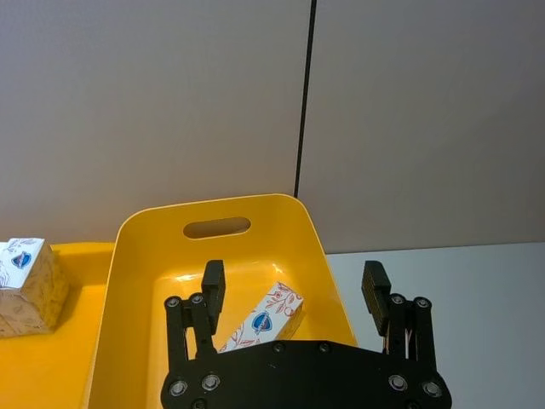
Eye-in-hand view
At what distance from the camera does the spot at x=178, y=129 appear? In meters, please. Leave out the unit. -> 0.316
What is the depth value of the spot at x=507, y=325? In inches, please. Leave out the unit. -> 16.0
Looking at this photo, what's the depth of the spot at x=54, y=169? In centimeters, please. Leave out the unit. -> 33.6
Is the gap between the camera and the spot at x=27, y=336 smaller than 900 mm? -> yes
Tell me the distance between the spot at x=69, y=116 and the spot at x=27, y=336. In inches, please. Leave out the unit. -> 10.3
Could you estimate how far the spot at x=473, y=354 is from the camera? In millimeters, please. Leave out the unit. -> 380
